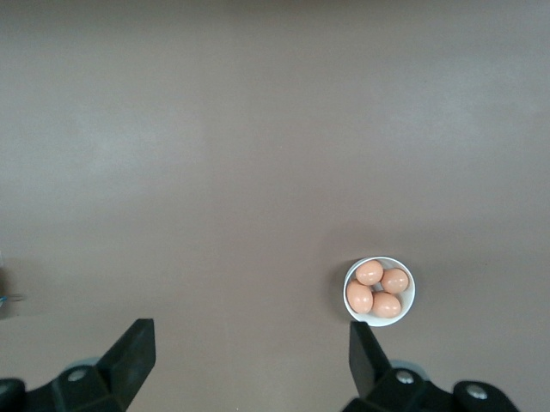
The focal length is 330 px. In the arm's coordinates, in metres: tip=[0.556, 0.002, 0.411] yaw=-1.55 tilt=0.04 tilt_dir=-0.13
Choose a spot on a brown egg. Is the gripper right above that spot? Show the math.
Brown egg: pixel (394, 279)
Going straight down, the gripper lands at: (267, 223)
Offset right in the picture ≈ 0.206 m
Offset up in the picture ≈ -0.090 m
Picture right, in the arm's axes = (cos(yaw), sin(yaw)) = (cos(-1.55), sin(-1.55)) = (0.021, -1.000)
Picture up, in the arm's axes = (-sin(yaw), cos(yaw)) = (1.000, 0.021)
Move = offset right · picture right + offset up · picture up = 0.206 · (0.021, -1.000) + (-0.090) · (1.000, 0.021) = (-0.086, -0.208) m
Goal = tip + move = (0.556, 0.002) + (-0.086, -0.208) = (0.470, -0.206) m
Distance to move = √((-0.086)² + (-0.208)²) = 0.225 m
Lined up (within 0.02 m)? 0.225 ≥ 0.02, so no
